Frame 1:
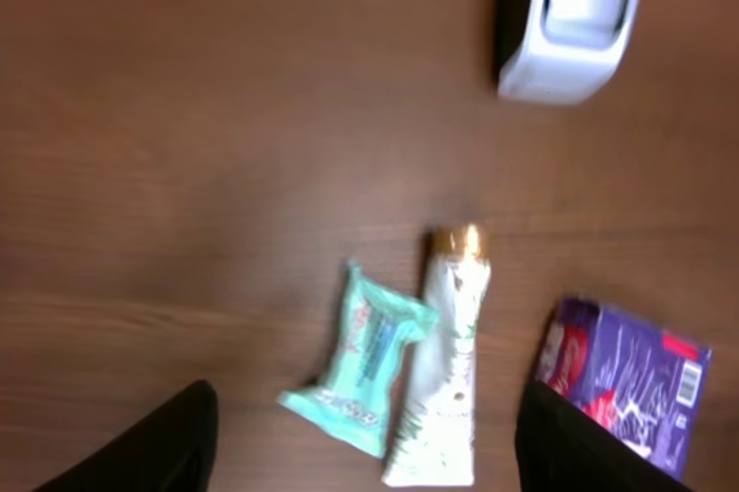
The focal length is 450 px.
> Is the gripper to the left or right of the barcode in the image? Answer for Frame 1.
left
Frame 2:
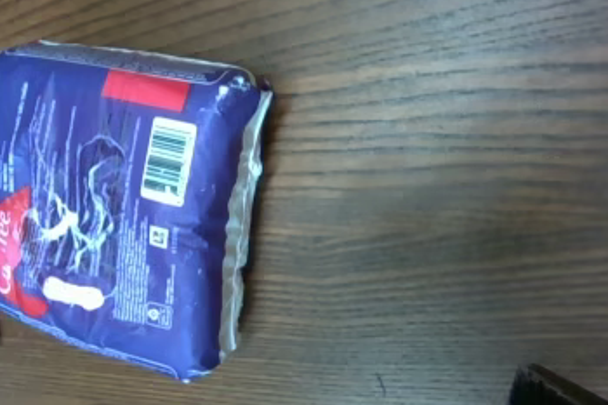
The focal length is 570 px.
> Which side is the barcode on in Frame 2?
left
